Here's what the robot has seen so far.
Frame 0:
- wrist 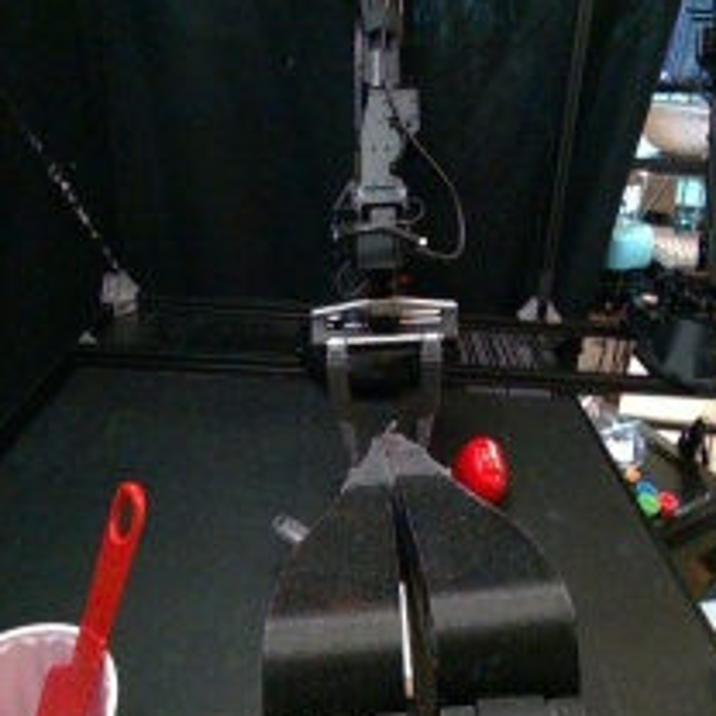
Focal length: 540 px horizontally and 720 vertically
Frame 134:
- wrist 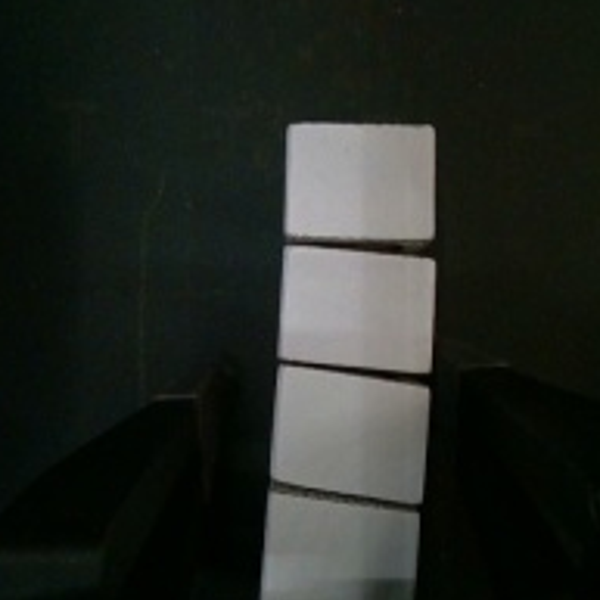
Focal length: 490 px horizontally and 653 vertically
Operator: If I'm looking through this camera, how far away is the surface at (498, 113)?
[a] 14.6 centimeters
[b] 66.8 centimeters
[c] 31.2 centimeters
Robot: a
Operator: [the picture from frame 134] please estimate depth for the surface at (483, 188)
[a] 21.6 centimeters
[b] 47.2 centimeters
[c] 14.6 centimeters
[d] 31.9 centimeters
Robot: c
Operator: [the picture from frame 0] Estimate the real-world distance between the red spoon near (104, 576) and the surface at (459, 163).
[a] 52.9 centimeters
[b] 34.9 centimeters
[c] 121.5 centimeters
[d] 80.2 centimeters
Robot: d
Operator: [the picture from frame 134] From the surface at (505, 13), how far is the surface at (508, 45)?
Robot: 0.7 centimeters
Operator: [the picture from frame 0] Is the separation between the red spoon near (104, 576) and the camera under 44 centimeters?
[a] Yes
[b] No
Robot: a
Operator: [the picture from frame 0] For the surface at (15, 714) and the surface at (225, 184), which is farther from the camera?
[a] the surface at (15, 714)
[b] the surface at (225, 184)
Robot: b
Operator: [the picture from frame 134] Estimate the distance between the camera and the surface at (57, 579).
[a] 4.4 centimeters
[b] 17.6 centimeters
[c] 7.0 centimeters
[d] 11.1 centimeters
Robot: c
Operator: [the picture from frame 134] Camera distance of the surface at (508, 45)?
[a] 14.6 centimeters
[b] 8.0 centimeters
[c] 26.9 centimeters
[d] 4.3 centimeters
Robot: a
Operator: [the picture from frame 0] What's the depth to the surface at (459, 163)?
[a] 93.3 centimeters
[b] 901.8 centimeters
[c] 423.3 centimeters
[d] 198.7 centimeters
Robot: a
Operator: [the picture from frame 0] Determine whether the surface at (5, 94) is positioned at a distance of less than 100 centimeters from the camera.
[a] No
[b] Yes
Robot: b
